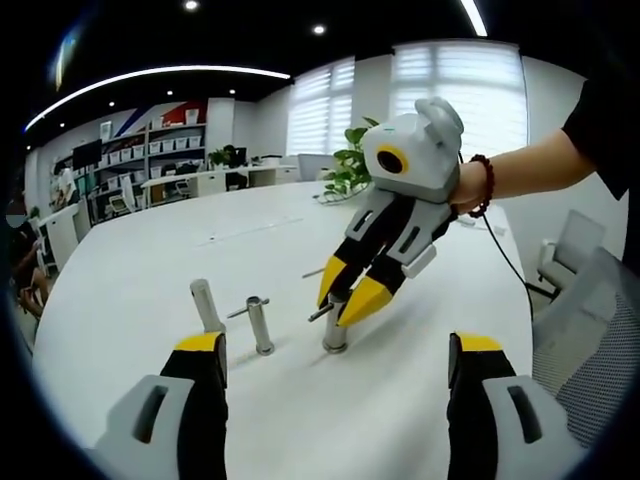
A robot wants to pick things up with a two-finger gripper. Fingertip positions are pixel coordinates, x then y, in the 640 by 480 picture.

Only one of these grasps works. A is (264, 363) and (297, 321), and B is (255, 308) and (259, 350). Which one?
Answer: B

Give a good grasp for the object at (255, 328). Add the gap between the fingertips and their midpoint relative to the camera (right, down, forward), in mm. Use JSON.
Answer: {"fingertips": [[239, 351], [267, 307]], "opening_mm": 60, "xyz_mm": [-70, 75, 168]}

